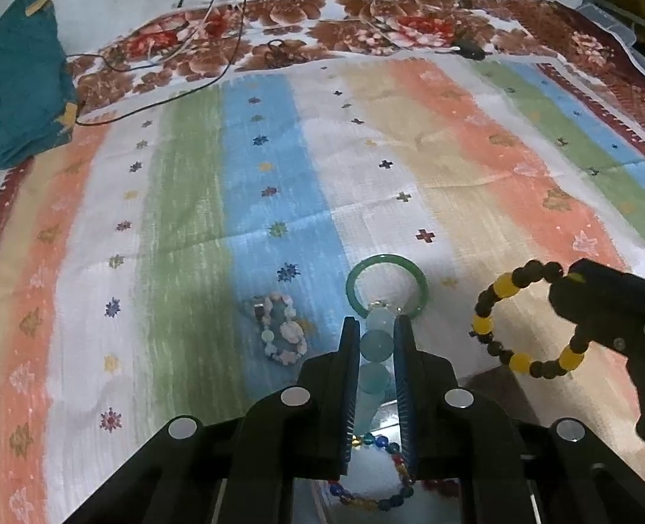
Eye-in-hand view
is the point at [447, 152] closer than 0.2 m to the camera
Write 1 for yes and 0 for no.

0

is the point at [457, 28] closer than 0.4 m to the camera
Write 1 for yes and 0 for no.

0

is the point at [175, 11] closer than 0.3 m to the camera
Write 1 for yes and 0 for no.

0

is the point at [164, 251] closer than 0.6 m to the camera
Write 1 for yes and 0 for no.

1

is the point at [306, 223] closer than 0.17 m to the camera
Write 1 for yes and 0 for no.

0

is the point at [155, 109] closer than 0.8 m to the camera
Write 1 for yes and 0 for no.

1

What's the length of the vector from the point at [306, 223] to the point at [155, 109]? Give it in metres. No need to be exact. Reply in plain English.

I'd say 0.41 m.

